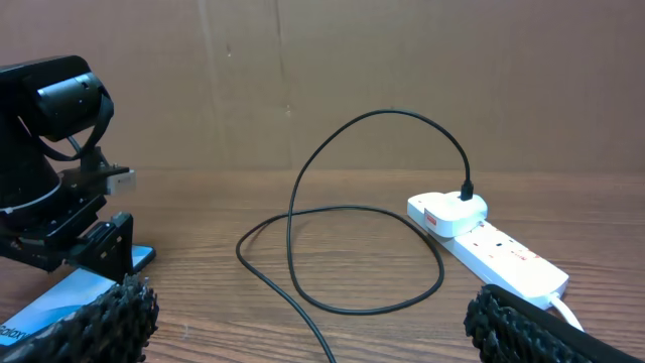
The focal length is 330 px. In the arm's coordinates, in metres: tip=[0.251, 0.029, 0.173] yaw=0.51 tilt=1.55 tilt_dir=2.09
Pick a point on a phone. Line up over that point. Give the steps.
Phone: pixel (60, 299)
Going straight down, the gripper lands: below the image
Gap right in the image ≈ -0.296 m
Gap up in the image ≈ 0.186 m
Image right, in the arm's axes = (cos(yaw), sin(yaw)) = (cos(0.51), sin(0.51)) = (0.873, 0.488)
Image up, in the arm's axes = (-sin(yaw), cos(yaw)) = (-0.488, 0.873)
Move = gap right × image right + gap up × image up = -0.296 × (0.873, 0.488) + 0.186 × (-0.488, 0.873) = (-0.349, 0.018) m
New position = tip + move = (0.251, 0.029) + (-0.349, 0.018) = (-0.098, 0.047) m
Length of the move = √((-0.349)² + 0.018²) = 0.349 m
Lined up before moving (within 0.02 m)? 0.349 ≥ 0.02, so no
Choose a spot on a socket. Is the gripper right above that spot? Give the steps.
Socket: pixel (503, 254)
Going straight down, the gripper lands: below the image
Gap right in the image ≈ 0.183 m
Gap up in the image ≈ 0.208 m
Image right, in the arm's axes = (cos(yaw), sin(yaw)) = (cos(0.51), sin(0.51)) = (0.873, 0.488)
Image up, in the arm's axes = (-sin(yaw), cos(yaw)) = (-0.488, 0.873)
Move = gap right × image right + gap up × image up = 0.183 × (0.873, 0.488) + 0.208 × (-0.488, 0.873) = (0.058, 0.271) m
New position = tip + move = (0.251, 0.029) + (0.058, 0.271) = (0.309, 0.300) m
Length of the move = √(0.058² + 0.271²) = 0.277 m
Lined up (within 0.02 m)? 0.277 ≥ 0.02, so no
